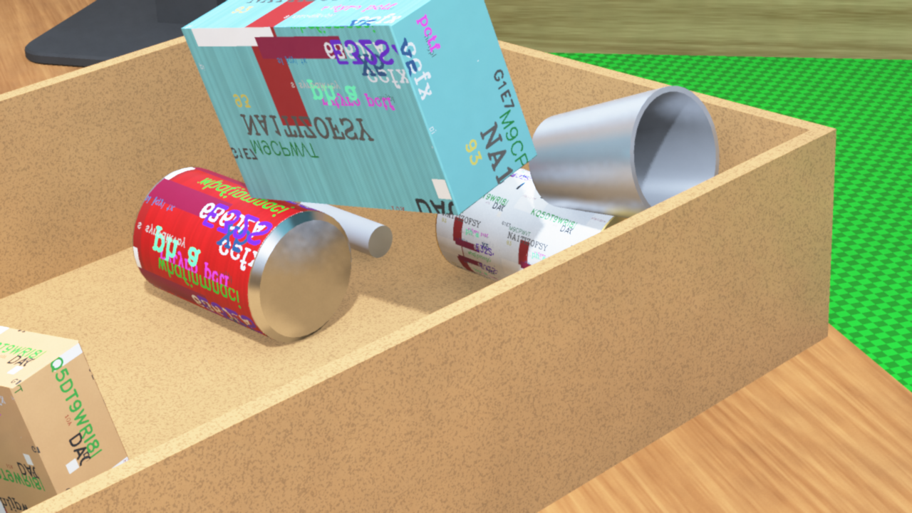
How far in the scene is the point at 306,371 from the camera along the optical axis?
103.9 cm

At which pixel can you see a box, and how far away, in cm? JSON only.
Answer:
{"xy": [363, 100], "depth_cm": 95.4}

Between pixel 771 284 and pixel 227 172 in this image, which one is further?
pixel 227 172

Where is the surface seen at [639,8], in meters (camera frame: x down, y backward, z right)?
(-0.428, -3.361, 0.316)

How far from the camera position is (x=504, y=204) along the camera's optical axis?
1086 mm

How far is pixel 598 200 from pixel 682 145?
0.061m

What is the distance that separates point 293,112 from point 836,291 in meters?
1.618

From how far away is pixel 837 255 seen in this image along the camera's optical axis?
8.559ft

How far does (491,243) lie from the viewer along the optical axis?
1087mm

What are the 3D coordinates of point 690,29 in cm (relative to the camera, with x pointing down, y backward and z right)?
(-39.1, -336.0, 40.4)

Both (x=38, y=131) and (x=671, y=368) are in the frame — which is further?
(x=38, y=131)

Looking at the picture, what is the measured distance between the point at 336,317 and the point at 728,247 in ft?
0.802

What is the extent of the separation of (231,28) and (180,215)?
0.129 m

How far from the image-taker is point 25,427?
79.1 cm

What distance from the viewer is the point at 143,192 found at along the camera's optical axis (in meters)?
1.193

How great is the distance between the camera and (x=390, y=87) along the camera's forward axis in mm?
934

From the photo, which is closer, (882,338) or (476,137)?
(476,137)

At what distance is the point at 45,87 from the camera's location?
1120 millimetres
